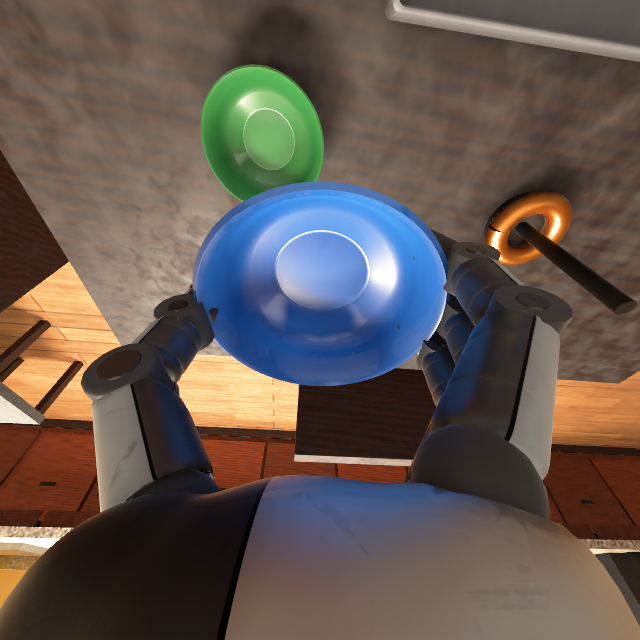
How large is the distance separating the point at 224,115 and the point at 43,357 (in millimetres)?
2495

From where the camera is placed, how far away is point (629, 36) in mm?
294

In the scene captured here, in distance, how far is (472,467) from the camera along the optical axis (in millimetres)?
38

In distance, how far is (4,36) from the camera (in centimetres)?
30.0

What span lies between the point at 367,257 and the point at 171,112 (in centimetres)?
39.0

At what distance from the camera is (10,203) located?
580 millimetres

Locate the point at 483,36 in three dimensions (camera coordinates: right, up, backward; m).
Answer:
(0.186, 0.322, -0.299)

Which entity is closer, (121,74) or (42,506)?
(121,74)

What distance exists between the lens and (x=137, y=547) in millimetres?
33

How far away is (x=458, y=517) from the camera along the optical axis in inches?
1.24

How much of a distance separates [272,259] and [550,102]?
0.454 m

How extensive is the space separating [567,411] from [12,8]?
3.567m

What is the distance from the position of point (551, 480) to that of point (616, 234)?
3.311 metres

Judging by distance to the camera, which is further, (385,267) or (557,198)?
(557,198)

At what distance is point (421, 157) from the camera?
38.0 cm

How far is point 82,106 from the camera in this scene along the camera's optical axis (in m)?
0.342

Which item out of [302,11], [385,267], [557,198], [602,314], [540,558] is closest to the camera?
[540,558]

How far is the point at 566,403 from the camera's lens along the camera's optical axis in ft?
7.595

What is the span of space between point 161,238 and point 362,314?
0.460 metres

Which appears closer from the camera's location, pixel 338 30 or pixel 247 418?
pixel 338 30

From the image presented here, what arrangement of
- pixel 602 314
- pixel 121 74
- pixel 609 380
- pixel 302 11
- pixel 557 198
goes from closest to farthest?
pixel 302 11 < pixel 121 74 < pixel 557 198 < pixel 602 314 < pixel 609 380

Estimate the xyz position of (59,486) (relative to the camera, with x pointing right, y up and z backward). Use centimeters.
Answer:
(-214.2, -136.9, -215.8)

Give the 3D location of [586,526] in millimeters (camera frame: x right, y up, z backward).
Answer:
(2399, -1859, -2363)
